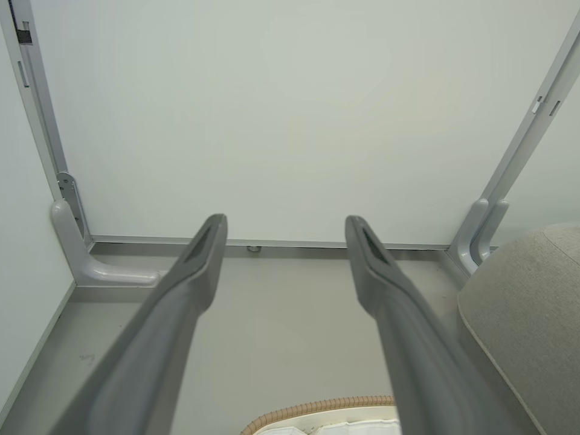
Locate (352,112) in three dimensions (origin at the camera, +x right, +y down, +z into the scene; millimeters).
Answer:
(125, -210, 581)

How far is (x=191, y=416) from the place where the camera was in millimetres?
475

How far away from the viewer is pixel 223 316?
63.7 cm

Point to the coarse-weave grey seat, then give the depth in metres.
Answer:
[554, 313], 0.427 metres

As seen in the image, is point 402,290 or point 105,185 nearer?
point 402,290

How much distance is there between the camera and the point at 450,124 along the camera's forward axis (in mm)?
631

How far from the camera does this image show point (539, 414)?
0.434m

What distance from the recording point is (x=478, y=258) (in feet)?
2.727

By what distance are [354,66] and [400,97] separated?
0.117 meters

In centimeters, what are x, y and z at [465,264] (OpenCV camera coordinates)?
(47.4, 12.8, 80.7)

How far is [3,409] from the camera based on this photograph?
358mm

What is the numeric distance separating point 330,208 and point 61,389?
2.047 feet

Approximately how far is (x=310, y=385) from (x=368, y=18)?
2.165 ft

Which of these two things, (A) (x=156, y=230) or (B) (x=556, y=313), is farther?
(A) (x=156, y=230)

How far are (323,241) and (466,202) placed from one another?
38.2 cm

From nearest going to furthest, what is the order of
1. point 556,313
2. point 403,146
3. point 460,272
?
point 556,313 < point 403,146 < point 460,272

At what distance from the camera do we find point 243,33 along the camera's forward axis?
468 millimetres

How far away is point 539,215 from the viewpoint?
83.9 cm
